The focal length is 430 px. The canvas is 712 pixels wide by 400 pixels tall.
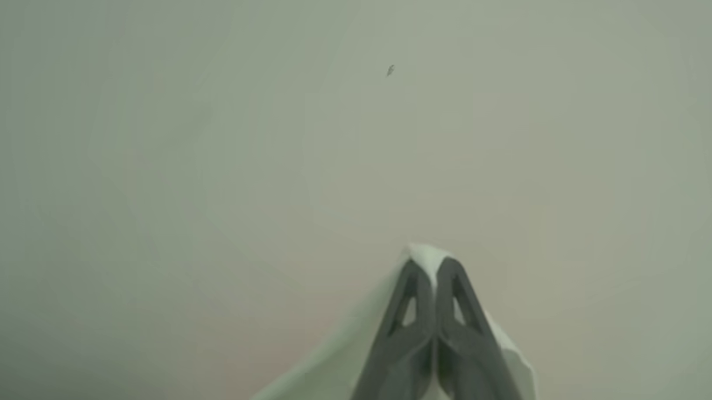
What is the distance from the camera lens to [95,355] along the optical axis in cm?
34.3

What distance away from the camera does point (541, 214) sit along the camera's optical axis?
0.384m

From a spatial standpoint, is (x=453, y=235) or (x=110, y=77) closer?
(x=110, y=77)

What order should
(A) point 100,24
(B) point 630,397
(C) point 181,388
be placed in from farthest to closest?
1. (B) point 630,397
2. (C) point 181,388
3. (A) point 100,24

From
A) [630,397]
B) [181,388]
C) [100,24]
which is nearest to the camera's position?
[100,24]

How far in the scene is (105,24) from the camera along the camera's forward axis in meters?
0.305

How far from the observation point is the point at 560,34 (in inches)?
13.78

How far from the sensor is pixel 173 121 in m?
0.322

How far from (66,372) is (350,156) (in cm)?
27.8

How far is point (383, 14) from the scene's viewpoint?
32.9 cm

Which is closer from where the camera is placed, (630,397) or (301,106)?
(301,106)

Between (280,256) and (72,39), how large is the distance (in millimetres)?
194

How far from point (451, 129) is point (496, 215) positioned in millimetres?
90

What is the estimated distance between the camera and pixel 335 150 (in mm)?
343

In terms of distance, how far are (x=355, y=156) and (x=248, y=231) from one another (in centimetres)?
10.2

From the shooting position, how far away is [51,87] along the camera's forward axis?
12.08 inches

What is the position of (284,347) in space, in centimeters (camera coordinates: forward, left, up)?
(36.8, 6.2, -12.8)

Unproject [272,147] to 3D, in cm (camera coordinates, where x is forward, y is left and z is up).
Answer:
(33.6, 6.0, 3.8)

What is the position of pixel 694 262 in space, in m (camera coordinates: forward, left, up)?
(0.418, -0.375, -0.065)

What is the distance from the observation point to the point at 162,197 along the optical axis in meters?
0.330

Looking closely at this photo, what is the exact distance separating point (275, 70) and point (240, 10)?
0.139 ft

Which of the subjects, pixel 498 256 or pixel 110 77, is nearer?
pixel 110 77

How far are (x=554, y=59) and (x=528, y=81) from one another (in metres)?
0.029
